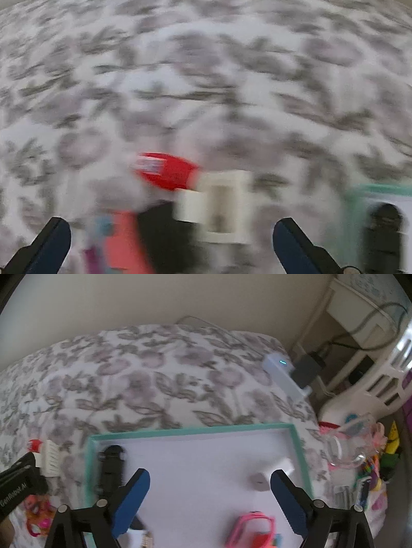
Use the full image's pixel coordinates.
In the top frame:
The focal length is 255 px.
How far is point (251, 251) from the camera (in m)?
0.18
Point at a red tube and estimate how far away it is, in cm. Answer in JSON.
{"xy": [172, 171], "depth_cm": 19.9}
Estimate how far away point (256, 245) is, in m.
0.18
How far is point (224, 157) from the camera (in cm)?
21.0
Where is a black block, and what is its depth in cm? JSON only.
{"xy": [172, 242], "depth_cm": 16.3}
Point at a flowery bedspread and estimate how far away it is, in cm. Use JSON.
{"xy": [129, 62], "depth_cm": 28.1}
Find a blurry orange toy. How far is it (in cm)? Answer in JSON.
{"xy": [127, 257], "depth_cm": 17.9}
